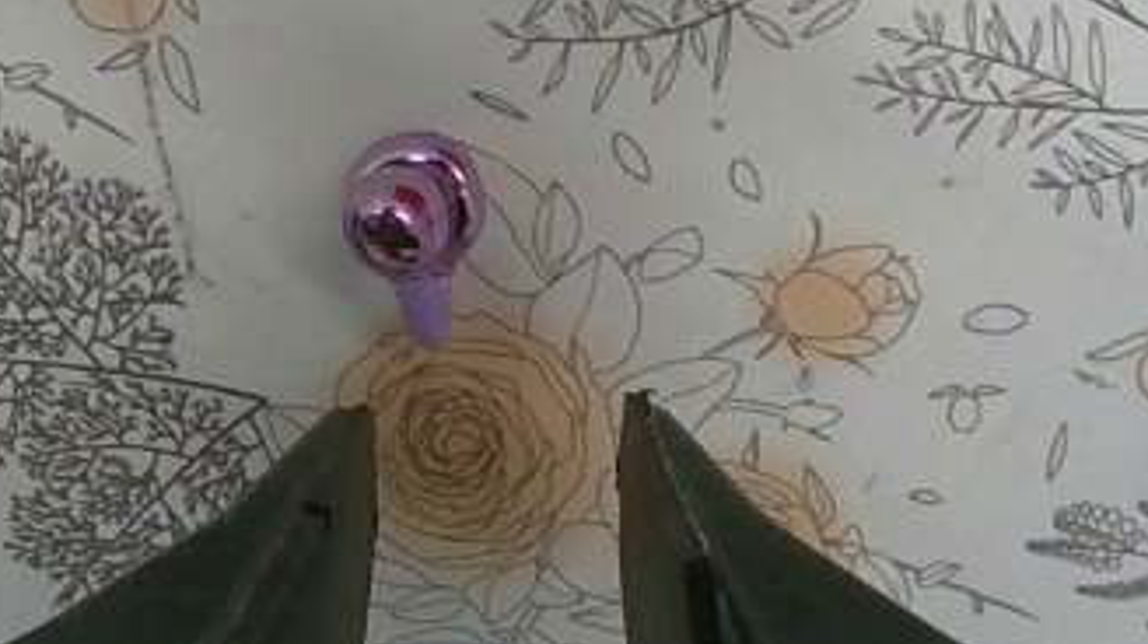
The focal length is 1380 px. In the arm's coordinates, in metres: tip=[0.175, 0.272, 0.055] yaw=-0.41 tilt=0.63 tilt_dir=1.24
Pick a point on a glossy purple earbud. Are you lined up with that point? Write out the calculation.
Glossy purple earbud: pixel (411, 194)
Going straight down, the gripper lands at: (518, 328)
Offset right in the picture ≈ -0.012 m
Offset up in the picture ≈ 0.021 m
Picture right, in the arm's axes = (cos(yaw), sin(yaw)) = (cos(-0.41), sin(-0.41)) = (0.917, -0.399)
Picture up, in the arm's axes = (-sin(yaw), cos(yaw)) = (0.399, 0.917)
Move = offset right × picture right + offset up × picture up = -0.012 × (0.917, -0.399) + 0.021 × (0.399, 0.917) = (-0.003, 0.024) m
New position = tip + move = (0.175, 0.272) + (-0.003, 0.024) = (0.172, 0.296) m
Distance to move = √((-0.003)² + 0.024²) = 0.024 m
Lined up (within 0.02 m)? 0.024 ≥ 0.02, so no
